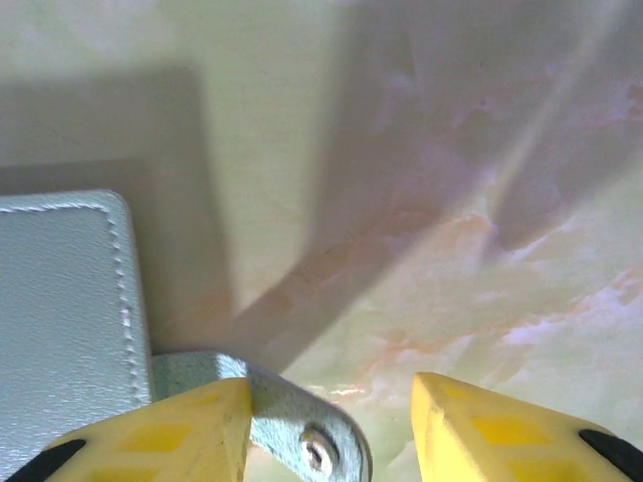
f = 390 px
how far should the hand go to the side and up or down to be in front of the card holder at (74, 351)
In cm, please. Reply in plain English. -> 6 cm to the left and 1 cm up in the end effector's frame.
